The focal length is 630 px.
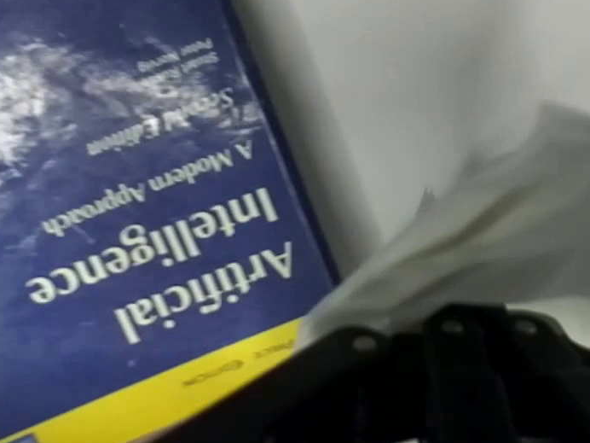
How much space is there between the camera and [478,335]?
0.122 m

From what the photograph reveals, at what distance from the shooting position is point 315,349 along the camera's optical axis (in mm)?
118

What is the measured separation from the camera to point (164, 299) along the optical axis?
0.916ft

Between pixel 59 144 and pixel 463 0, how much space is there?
0.199 meters

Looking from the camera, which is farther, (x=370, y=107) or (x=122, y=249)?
(x=370, y=107)

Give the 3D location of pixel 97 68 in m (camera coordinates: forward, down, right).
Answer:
(0.261, -0.062, -0.080)

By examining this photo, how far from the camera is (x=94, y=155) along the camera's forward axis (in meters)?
0.268

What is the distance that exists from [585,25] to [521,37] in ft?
0.113

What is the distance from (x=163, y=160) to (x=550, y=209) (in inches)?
6.73

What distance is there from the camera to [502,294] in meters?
0.146

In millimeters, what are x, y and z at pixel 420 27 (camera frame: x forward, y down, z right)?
(306, -95, 62)

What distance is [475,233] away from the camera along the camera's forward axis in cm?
14.9

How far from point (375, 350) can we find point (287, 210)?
0.160 metres

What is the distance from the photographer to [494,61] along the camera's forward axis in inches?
12.25

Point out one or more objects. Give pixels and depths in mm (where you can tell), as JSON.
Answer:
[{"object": "blue Artificial Intelligence textbook", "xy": [83, 178], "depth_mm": 269}, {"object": "crumpled white cloth", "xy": [569, 203]}]

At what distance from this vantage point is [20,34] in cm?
25.8

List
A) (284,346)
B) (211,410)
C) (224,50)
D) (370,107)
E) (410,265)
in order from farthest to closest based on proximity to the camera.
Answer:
1. (370,107)
2. (284,346)
3. (224,50)
4. (410,265)
5. (211,410)

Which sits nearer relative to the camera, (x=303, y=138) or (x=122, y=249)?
(x=122, y=249)
